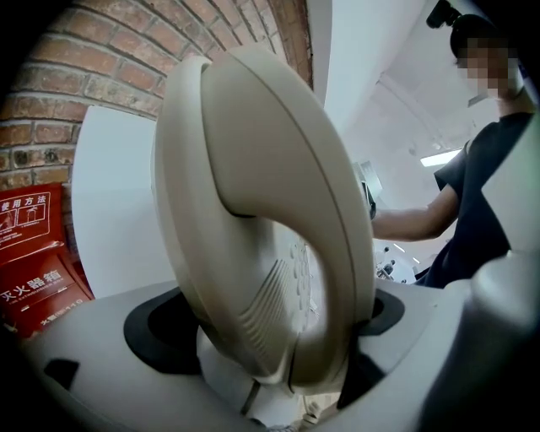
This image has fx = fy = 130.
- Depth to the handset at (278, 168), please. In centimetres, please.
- 5.0 centimetres
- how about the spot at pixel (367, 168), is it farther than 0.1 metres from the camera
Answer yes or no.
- yes
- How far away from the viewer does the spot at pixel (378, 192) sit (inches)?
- 6.7 inches
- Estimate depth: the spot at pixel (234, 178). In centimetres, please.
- 5.4 centimetres
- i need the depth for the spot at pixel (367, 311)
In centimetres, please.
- 4.9 centimetres
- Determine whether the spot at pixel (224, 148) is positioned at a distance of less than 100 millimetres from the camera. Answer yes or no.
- yes
